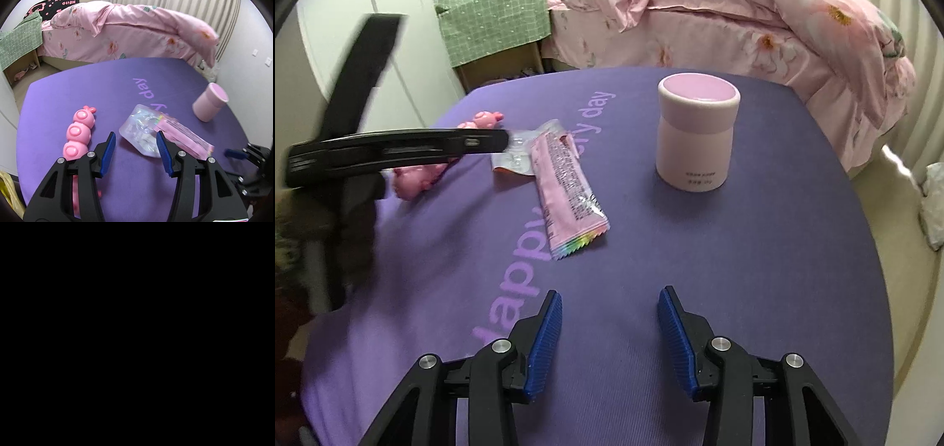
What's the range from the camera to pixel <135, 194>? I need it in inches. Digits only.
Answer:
3.8
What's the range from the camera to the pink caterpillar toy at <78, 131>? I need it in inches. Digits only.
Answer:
4.3
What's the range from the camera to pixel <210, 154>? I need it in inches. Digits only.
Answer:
5.1
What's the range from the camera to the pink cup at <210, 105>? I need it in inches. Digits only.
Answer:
6.1
